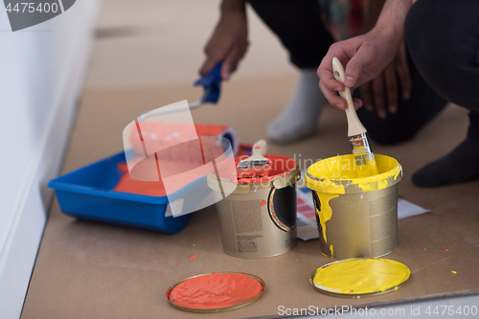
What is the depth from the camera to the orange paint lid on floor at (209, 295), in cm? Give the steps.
Opposite edges: (166, 292), (263, 292)
True span across the view ≈ 11.1 cm
Span in the image = 263 - 166 = 97 px
Focal length ≈ 1280 px
Depth = focal length * true span / span in the image = 1280 * 11.1 / 97 = 146.5 cm
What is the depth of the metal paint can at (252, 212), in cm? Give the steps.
Opposite edges: (265, 154), (265, 257)
True span across the view ≈ 12.4 cm
Span in the image = 257 - 154 = 103 px
Depth = focal length * true span / span in the image = 1280 * 12.4 / 103 = 154.1 cm
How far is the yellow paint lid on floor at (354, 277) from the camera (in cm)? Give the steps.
Opposite edges: (310, 277), (409, 276)
True span across the view ≈ 11.3 cm
Span in the image = sqrt((409 - 310)^2 + (277 - 276)^2) = 99 px
Depth = focal length * true span / span in the image = 1280 * 11.3 / 99 = 146.1 cm
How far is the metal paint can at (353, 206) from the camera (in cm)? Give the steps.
Opposite edges: (353, 154), (353, 257)
True span across the view ≈ 12.0 cm
Span in the image = 257 - 154 = 103 px
Depth = focal length * true span / span in the image = 1280 * 12.0 / 103 = 149.1 cm
